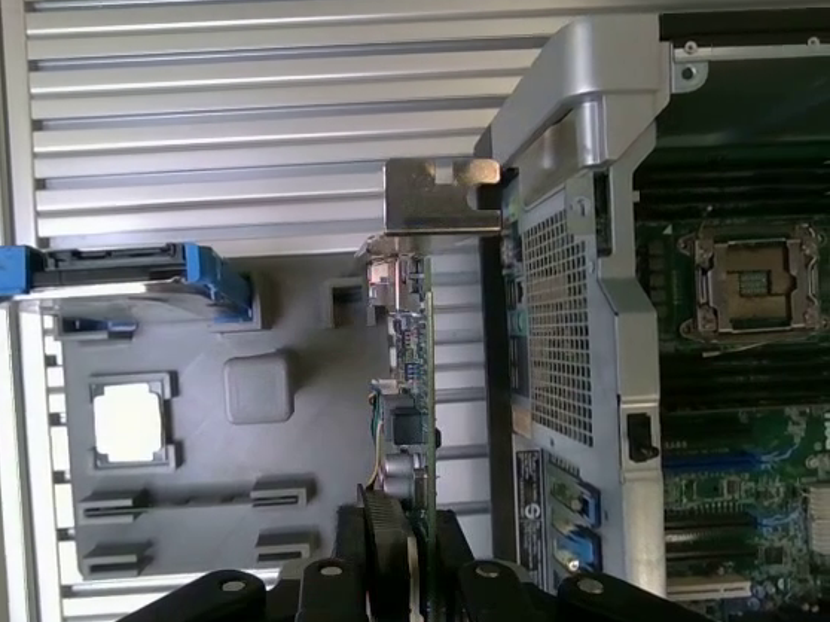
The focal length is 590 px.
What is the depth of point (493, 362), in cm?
38.3
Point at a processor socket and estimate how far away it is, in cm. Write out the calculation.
Location: (756, 284)
Endpoints: (748, 239), (752, 341)
Size in pixels = √((752 - 748)² + (341 - 239)²) = 102 px
Physical size ≈ 6.7 cm
Distance = focal length × physical size / size in pixels = 590 × 6.7 / 102 = 38.8 cm
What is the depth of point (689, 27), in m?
0.231
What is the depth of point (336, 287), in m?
0.359
